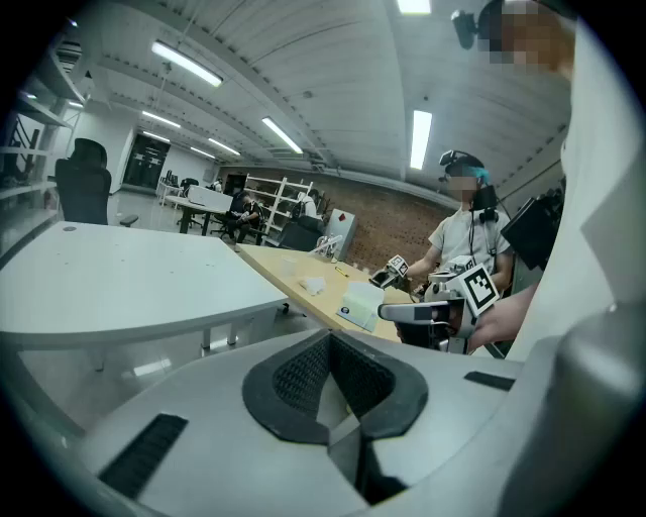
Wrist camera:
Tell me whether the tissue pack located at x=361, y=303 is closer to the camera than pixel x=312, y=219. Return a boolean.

true

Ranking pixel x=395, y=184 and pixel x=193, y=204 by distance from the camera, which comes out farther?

pixel x=395, y=184

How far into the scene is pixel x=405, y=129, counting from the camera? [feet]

5.2

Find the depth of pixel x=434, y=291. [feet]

0.8

